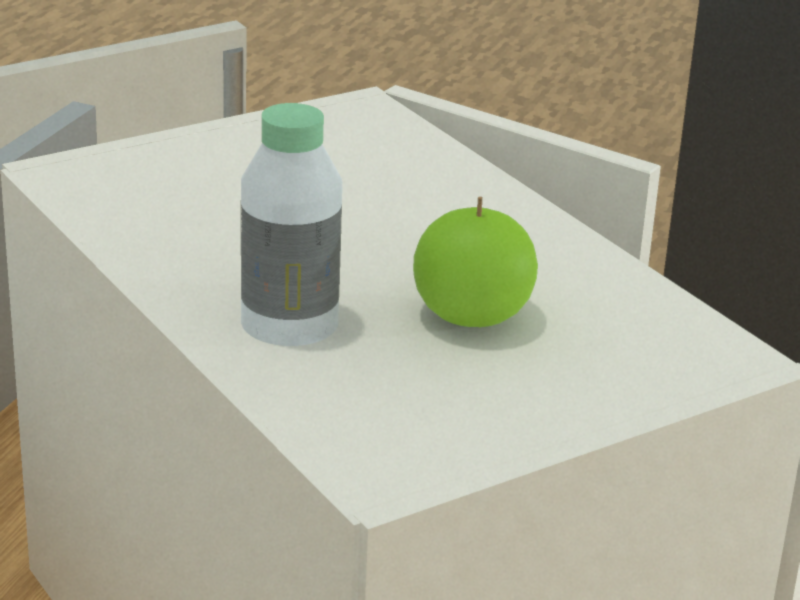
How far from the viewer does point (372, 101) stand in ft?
3.850

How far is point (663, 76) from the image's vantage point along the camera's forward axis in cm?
445.3

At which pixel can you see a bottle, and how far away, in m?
(291, 231), 0.868 m

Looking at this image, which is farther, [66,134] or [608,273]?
[66,134]

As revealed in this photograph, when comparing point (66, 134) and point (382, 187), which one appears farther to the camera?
point (66, 134)

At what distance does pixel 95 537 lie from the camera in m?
1.072

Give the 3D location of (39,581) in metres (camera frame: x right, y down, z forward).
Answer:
(-0.239, 0.186, 1.193)

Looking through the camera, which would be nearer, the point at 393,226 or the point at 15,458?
the point at 393,226

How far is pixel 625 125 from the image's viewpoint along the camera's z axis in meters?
4.180

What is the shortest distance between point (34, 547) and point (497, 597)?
17.72 inches

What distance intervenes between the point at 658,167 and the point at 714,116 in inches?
71.54

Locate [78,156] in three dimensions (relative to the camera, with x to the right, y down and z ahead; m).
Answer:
(-0.193, -0.086, 1.081)

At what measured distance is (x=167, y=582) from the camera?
985 millimetres

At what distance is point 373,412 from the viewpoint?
0.850m

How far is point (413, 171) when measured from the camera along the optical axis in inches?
42.65

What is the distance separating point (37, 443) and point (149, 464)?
0.185 m

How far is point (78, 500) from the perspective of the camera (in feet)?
3.553

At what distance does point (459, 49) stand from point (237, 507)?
375.6 cm
